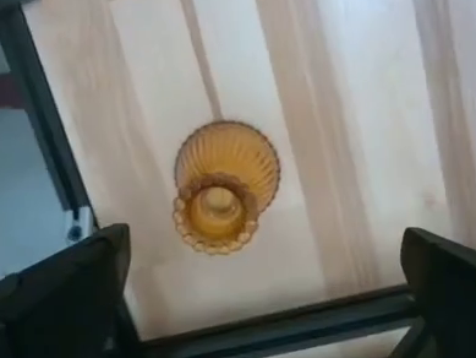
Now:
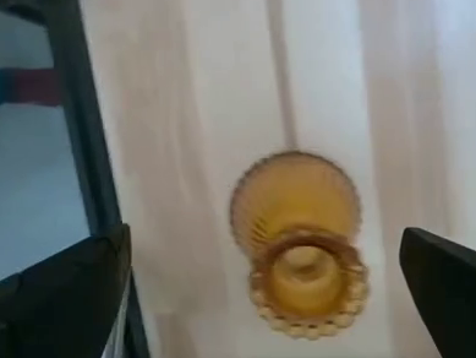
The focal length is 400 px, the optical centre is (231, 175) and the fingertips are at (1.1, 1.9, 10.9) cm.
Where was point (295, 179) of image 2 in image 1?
[222, 142]
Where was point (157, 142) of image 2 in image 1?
[108, 130]
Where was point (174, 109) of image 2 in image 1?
[118, 100]
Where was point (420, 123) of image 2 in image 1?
[317, 85]
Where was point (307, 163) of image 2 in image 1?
[231, 128]
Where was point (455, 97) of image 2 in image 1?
[343, 61]
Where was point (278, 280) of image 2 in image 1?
[198, 218]
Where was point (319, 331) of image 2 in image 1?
[229, 248]
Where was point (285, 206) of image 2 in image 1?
[215, 164]
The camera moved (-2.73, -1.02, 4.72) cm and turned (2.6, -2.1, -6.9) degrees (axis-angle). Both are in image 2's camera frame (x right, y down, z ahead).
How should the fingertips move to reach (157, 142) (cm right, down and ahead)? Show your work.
Same point in image 1: (108, 130)
Lens distortion: small
Corrected for the turn = (108, 130) rotated by (-2.6, 2.1, 6.9) degrees = (129, 135)
Parallax in x = 129 − 157 = -28 px
Pixels from centre = 129 − 231 = -102 px
Depth = (focal length × move right − pixels from centre × move ahead) / parallax = (400 × (-2.73) − (-102) × 4.72) / (-28) = (-1092 − (-481.44)) / (-28) = -610.56 / (-28) = 21.8 cm
Right of the camera = (x − centre x) × depth / focal length = (157 − 231) × 21.8 / 400 = -4.0 cm
Down from the camera = (y − centre y) × depth / focal length = (142 − 175) × 21.8 / 400 = -1.8 cm
Offset = (right, down, depth) − fingertips = (-4.0, -1.8, 21.8) − (1.1, 1.9, 10.9) = (-5.1, -3.7, 10.9) cm
If I closed now, would that point be between the fingertips? no
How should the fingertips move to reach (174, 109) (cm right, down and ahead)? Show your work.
Same point in image 1: (118, 100)
Lens distortion: small
Corrected for the turn = (118, 100) rotated by (-2.6, 2.1, 6.9) degrees = (143, 107)
Parallax in x = 143 − 174 = -31 px
Pixels from centre = 143 − 231 = -88 px
Depth = (focal length × move right − pixels from centre × move ahead) / parallax = (400 × (-2.73) − (-88) × 4.72) / (-31) = (-1092 − (-415.36)) / (-31) = -676.64 / (-31) = 21.8 cm
Right of the camera = (x − centre x) × depth / focal length = (174 − 231) × 21.8 / 400 = -3.1 cm
Down from the camera = (y − centre y) × depth / focal length = (109 − 175) × 21.8 / 400 = -3.6 cm
Offset = (right, down, depth) − fingertips = (-3.1, -3.6, 21.8) − (1.1, 1.9, 10.9) = (-4.2, -5.5, 10.9) cm
If I closed now, would that point be between the fingertips? no
